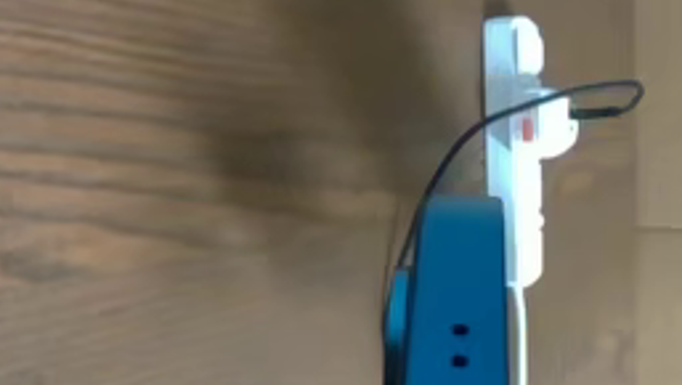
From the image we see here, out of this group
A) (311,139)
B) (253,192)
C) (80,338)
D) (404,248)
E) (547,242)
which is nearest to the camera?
(80,338)

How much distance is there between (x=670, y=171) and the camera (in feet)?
3.202

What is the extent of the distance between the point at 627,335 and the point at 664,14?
380 mm

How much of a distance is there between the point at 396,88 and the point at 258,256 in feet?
0.537

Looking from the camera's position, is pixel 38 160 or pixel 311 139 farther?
pixel 311 139

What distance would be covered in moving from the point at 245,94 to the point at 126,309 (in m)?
0.118

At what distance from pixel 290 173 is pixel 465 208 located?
0.344m

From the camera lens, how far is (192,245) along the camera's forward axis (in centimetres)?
39.2

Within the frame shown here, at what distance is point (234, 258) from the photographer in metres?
0.416

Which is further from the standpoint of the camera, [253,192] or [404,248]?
[404,248]

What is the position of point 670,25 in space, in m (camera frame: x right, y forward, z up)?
(0.384, 0.964, 0.195)

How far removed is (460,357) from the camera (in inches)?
3.46

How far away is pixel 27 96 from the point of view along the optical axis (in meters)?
0.322

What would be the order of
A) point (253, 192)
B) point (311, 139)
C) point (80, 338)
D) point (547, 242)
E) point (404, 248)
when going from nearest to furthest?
1. point (80, 338)
2. point (253, 192)
3. point (311, 139)
4. point (404, 248)
5. point (547, 242)

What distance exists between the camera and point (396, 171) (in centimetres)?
54.2

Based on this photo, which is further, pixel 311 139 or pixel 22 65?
pixel 311 139

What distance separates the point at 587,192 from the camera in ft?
2.818

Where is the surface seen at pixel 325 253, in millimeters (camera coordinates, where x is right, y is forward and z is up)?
(-7, 479, -33)

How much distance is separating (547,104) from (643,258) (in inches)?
18.44

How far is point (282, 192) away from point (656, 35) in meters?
0.689

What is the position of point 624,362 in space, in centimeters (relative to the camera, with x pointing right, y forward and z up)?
(33.1, 97.7, -19.8)

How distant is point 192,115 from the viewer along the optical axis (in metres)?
0.391

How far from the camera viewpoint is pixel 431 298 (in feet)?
0.312
